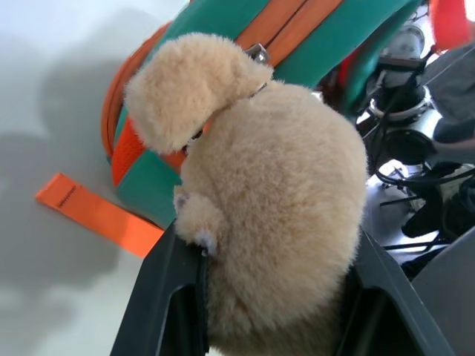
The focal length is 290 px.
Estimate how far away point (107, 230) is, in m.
0.215
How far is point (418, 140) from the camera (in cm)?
33.8
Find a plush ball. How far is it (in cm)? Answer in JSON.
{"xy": [274, 238], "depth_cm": 6.1}
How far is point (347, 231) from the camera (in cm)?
6.3
